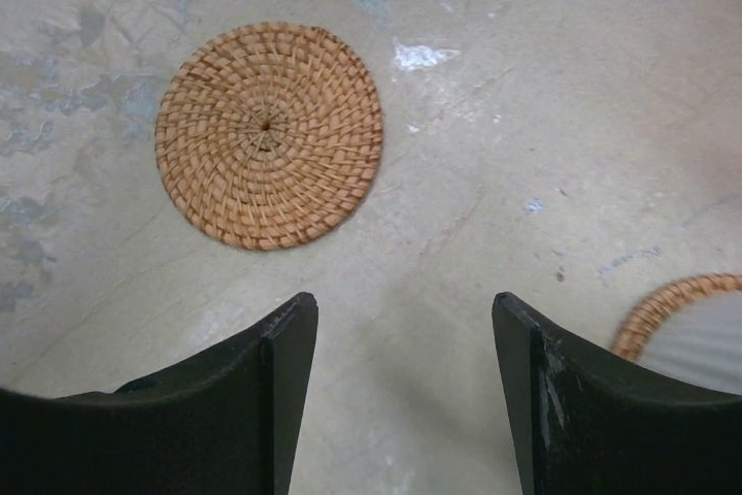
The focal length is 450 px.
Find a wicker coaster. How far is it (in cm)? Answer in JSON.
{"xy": [268, 126], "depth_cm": 20.7}
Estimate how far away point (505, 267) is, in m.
0.195
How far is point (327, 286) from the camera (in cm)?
20.0
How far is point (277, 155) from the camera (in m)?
0.203
